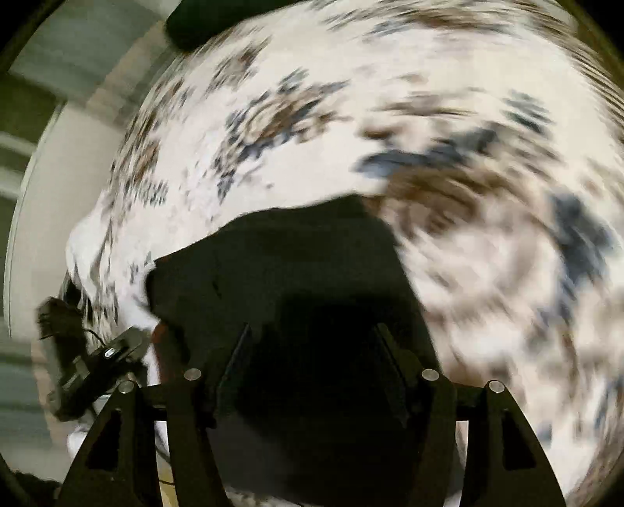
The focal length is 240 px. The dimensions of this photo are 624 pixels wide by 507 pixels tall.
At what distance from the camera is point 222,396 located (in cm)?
7.1

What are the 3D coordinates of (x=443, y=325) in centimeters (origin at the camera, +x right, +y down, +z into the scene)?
(11.2, 5.0, 17.7)

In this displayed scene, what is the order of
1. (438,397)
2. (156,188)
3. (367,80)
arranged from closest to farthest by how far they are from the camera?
(438,397), (367,80), (156,188)

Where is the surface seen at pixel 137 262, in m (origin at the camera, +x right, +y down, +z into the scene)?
(-0.386, -0.008, 0.441)

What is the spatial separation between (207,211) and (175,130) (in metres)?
0.358

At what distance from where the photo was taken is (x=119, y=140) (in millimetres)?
835

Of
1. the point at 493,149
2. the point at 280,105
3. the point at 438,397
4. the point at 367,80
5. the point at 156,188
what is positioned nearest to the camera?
the point at 438,397

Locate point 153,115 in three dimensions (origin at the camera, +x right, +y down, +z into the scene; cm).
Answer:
(-59.0, -56.8, 63.3)

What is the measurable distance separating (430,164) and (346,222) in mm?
108

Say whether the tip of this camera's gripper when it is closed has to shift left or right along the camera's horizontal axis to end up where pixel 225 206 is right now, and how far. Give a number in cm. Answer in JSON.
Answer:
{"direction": "left", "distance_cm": 12.4}

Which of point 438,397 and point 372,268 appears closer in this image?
point 438,397

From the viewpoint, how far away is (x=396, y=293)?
19.8 centimetres

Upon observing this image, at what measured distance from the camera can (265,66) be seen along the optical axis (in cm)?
37.3

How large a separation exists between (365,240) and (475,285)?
111mm

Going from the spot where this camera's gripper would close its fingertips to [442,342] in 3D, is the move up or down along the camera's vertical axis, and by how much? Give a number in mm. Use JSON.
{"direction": "down", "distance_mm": 27}

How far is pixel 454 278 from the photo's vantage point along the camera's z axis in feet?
0.600

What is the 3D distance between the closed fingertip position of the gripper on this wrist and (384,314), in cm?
8.9

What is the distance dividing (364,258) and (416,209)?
6.9 cm

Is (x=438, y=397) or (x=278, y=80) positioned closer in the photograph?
(x=438, y=397)

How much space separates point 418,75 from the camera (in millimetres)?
226

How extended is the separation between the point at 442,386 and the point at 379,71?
379 millimetres

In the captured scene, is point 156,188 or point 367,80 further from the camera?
point 156,188

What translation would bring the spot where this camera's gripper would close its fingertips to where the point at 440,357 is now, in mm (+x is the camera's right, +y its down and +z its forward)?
(108, 40, 42)

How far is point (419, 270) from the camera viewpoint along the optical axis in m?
0.198

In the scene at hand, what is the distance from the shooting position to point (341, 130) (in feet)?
0.865

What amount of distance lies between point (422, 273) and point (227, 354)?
6.76 inches

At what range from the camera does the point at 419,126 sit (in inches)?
8.58
